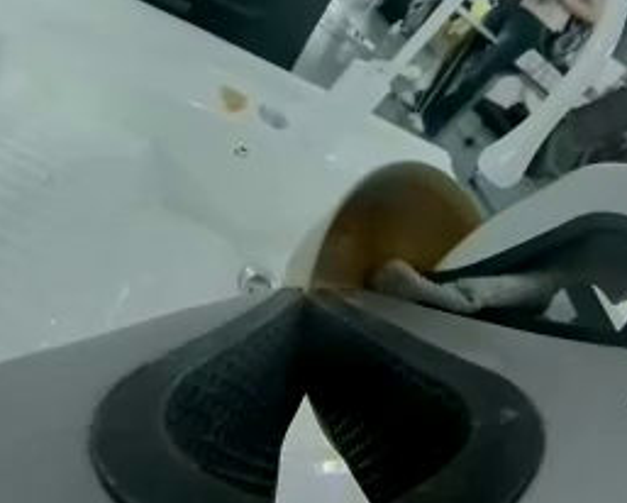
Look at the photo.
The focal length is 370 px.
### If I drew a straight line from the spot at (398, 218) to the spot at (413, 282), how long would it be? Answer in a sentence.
The distance from the spot at (398, 218) to the spot at (413, 282) is 26mm.

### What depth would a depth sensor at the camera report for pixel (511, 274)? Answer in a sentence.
The camera's distance to pixel (511, 274) comes out to 142mm.

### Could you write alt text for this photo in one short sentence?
Dark gripper fingers close on a rounded brownish object beside a white, sink-like surface.

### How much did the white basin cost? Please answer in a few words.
Can't tell from the photo.

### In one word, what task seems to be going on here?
Grasping

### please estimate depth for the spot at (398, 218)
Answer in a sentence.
The z-distance from the camera to the spot at (398, 218) is 155mm.

